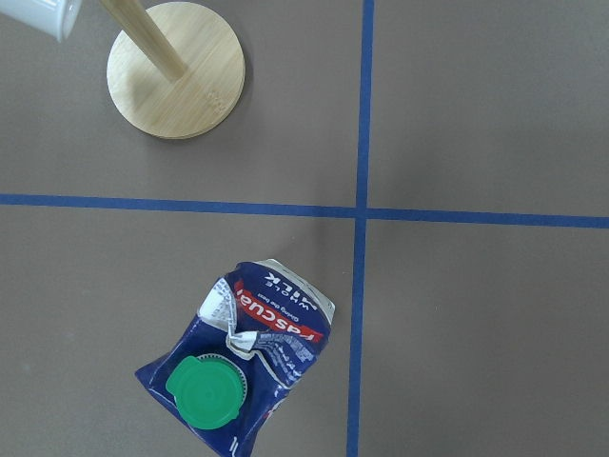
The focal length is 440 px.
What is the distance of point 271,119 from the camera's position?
409mm

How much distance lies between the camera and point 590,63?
39.4 cm

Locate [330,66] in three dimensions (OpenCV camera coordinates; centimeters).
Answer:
(2.4, -15.2, 40.8)

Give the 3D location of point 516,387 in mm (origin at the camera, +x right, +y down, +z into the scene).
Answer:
(183, 136, 383)

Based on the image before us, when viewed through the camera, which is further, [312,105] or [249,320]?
[312,105]

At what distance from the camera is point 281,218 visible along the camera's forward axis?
0.403 meters

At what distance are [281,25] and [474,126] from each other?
20.0 cm

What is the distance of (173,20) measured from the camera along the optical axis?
406 mm

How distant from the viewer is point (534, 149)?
0.393m

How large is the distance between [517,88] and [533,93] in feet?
0.050

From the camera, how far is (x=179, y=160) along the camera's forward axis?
0.411 metres

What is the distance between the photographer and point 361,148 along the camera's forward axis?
0.402m

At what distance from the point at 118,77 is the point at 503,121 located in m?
0.353

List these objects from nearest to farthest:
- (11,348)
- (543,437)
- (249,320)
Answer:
(249,320), (543,437), (11,348)

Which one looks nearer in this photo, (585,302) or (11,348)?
(585,302)

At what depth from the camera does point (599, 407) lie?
0.378 m

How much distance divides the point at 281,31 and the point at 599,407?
43.7 cm

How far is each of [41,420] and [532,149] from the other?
509 mm

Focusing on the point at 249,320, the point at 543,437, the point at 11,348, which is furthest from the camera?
the point at 11,348

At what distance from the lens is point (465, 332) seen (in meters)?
0.388

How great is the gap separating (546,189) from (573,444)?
0.724 feet

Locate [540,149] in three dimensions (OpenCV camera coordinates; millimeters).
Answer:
(210, -72, 393)
